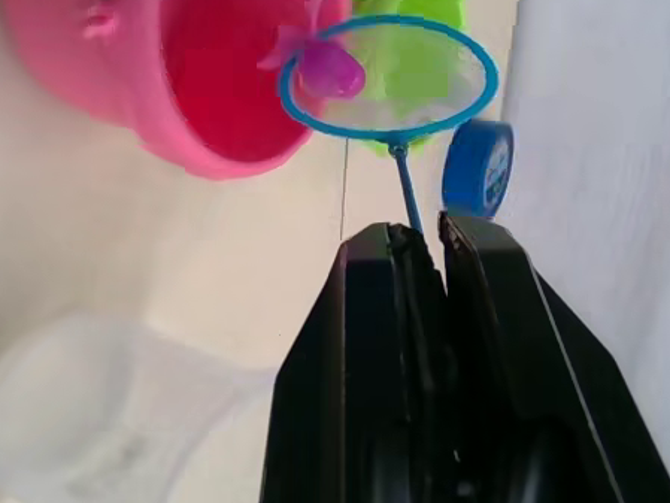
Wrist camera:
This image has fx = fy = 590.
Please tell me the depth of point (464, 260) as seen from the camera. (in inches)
About 2.9 in.
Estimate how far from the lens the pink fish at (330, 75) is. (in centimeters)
About 21.0 cm.
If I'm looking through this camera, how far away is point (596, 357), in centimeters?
About 6.2 cm.
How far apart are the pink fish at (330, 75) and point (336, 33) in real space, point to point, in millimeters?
About 20 mm.
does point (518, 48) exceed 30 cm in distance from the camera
Yes.
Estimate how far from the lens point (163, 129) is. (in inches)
About 7.6 in.
